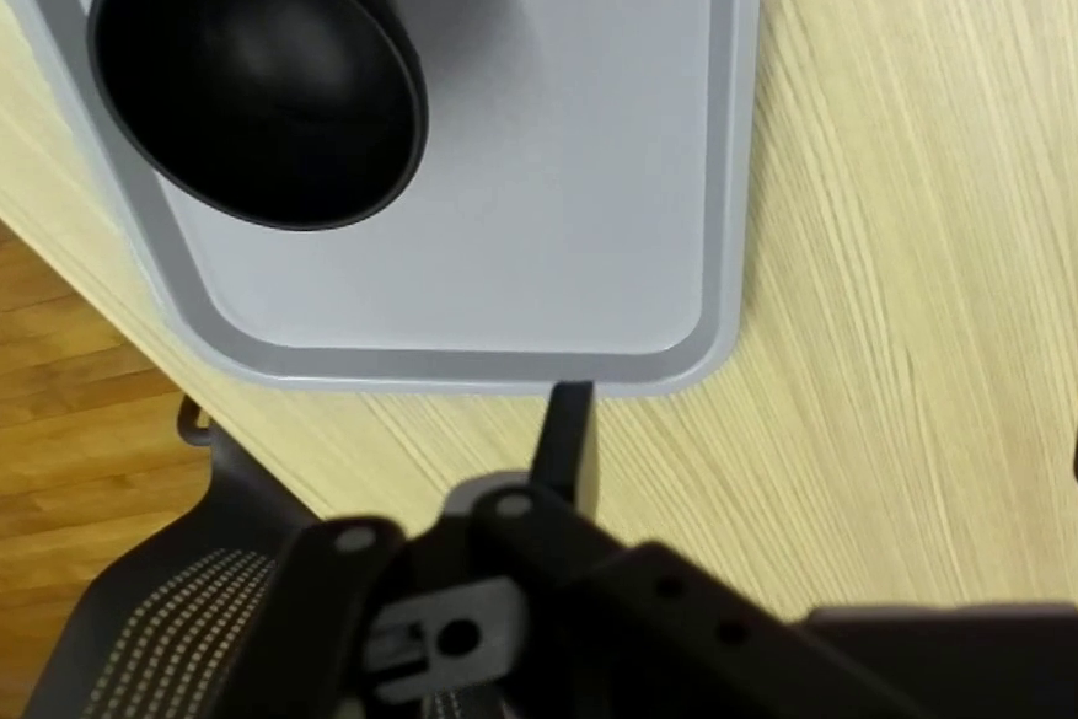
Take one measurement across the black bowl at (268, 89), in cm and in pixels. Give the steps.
True size ≈ 12.2 cm
Edge pixels: (95, 78), (422, 78)
Apparent size = 422 − 95 = 327 px
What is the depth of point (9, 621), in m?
2.104
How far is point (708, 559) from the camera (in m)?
0.636
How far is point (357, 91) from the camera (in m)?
0.384
